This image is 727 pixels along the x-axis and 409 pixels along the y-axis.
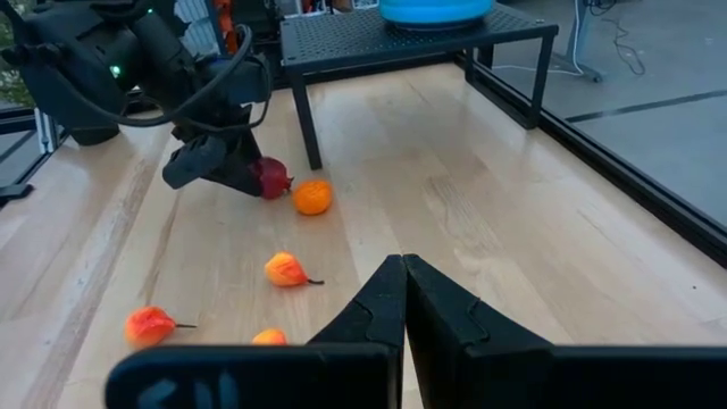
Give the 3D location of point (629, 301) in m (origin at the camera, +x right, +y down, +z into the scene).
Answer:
(0.211, 0.076, 0.289)

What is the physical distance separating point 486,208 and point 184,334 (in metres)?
0.310

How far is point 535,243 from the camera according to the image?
346mm

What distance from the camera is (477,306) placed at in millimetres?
71

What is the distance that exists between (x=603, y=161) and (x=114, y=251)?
547 millimetres

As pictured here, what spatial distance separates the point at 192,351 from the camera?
35 mm

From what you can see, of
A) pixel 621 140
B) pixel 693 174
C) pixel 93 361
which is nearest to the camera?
pixel 93 361

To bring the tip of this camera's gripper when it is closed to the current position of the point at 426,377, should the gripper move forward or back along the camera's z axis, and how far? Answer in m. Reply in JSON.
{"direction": "back", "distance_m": 0.030}

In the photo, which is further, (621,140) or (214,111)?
(621,140)

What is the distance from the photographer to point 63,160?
1.827 ft

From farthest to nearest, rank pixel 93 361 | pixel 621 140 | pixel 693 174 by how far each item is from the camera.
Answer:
pixel 621 140
pixel 693 174
pixel 93 361

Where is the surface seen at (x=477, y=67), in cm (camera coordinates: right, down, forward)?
(20.2, -24.9, 65.4)

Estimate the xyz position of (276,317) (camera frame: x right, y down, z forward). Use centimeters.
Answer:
(-7.4, 9.3, 30.6)

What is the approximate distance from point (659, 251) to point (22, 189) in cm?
74.2

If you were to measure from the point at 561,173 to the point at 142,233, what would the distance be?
483 mm

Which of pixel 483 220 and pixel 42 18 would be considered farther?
pixel 483 220

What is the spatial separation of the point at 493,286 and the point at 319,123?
381 mm

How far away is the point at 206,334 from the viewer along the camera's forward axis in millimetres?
299

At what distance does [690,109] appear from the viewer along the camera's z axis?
222.5cm

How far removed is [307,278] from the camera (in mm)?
329

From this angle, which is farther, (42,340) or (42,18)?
(42,340)

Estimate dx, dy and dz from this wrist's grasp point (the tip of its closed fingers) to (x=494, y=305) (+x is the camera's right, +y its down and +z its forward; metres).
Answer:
(0.095, 0.062, 0.189)

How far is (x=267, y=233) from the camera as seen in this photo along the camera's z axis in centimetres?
38.9

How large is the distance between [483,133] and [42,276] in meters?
0.541

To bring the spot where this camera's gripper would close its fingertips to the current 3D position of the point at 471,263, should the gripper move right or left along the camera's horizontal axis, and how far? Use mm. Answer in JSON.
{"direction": "right", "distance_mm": 87}

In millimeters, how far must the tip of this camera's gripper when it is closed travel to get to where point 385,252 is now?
246

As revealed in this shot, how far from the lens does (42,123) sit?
57.5cm
